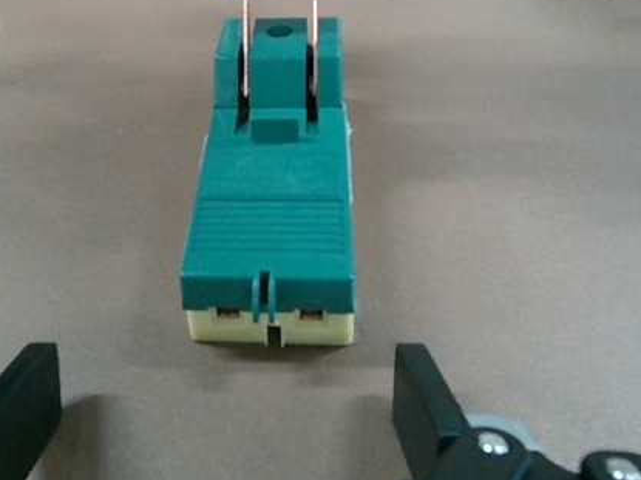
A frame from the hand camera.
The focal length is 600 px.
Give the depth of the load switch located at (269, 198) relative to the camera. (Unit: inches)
About 6.6 in from the camera.

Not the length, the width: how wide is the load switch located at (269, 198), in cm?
My estimate is 4.4 cm.

